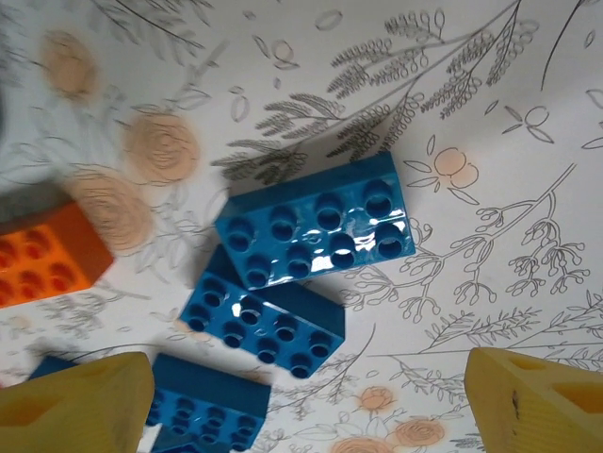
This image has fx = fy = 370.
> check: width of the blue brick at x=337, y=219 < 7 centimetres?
Yes.
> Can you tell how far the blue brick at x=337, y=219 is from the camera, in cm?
About 12.0 centimetres.
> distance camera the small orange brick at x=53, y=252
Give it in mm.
About 139 millimetres.
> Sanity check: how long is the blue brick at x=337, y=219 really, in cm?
About 6.1 centimetres.
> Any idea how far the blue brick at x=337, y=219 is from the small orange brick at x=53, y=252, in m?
About 0.109 metres.
